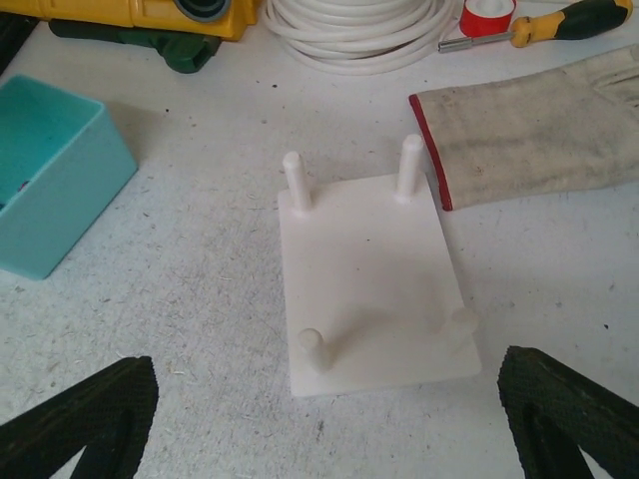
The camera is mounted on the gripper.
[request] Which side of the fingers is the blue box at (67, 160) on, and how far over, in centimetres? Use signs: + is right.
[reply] -18.9
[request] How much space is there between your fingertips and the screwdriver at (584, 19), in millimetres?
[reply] 446
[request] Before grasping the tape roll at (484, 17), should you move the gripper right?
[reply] yes
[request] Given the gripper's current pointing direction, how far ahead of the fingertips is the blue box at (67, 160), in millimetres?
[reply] 204
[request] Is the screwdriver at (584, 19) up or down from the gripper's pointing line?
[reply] up
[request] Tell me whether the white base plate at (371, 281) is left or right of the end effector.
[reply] right
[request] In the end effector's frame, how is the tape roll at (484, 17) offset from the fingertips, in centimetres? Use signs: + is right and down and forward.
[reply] 16.0, -9.6, 37.4
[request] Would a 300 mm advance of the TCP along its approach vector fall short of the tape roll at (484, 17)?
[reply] yes
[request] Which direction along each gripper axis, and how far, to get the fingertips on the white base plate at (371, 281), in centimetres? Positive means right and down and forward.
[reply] 3.5, 7.7, 15.8
